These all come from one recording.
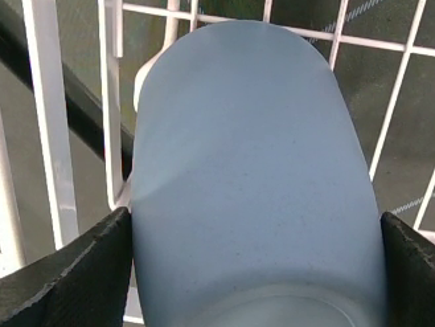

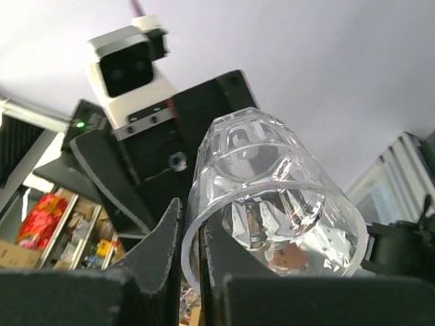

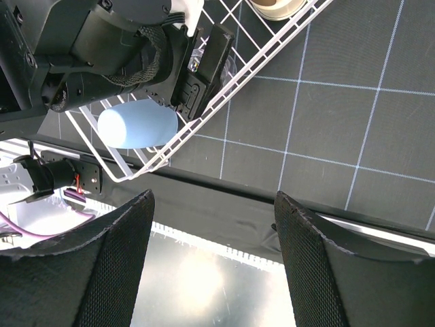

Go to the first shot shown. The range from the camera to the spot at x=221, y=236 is 11.4 cm.
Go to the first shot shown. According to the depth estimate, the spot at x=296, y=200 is 11.8 cm from the camera.
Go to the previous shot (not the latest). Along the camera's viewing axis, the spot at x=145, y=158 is 28.8 cm out.
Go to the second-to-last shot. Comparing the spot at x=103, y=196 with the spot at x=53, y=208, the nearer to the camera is the spot at x=103, y=196.
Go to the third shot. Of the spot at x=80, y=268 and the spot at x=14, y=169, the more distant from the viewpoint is the spot at x=14, y=169.
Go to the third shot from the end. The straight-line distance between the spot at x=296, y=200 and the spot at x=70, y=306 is 5.3 cm.
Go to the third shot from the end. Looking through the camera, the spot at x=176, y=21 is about 21.5 cm away.
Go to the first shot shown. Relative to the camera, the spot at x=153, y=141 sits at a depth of 14.8 cm.
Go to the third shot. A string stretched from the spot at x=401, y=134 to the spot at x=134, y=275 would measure 37.6 cm.
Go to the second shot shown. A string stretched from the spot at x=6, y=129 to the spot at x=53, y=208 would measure 103.0 cm.
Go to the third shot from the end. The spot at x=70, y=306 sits 10.1 cm from the camera.
